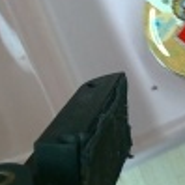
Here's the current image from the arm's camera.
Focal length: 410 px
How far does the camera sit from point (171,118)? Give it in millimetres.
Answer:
approximately 246 mm
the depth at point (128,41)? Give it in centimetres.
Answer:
approximately 26 cm
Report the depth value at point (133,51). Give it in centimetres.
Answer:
approximately 26 cm
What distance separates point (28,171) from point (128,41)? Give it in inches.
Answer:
approximately 7 in
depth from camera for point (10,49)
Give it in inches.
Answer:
approximately 11 in
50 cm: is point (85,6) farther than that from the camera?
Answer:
no
